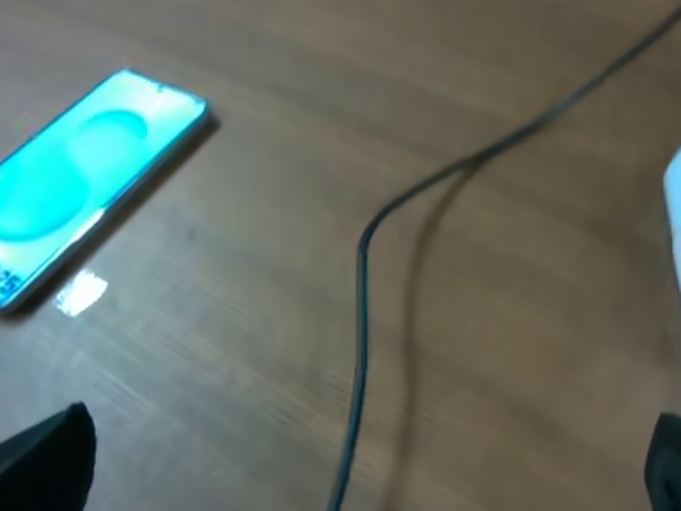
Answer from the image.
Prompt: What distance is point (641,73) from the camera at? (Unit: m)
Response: approximately 0.332 meters

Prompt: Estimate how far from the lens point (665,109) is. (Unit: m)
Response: approximately 0.314 meters

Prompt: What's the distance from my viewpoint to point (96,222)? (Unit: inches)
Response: approximately 10.6 inches

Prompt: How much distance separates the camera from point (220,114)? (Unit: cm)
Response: approximately 31.8 centimeters

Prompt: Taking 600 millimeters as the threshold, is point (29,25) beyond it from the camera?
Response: no

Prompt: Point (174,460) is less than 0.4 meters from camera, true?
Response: yes

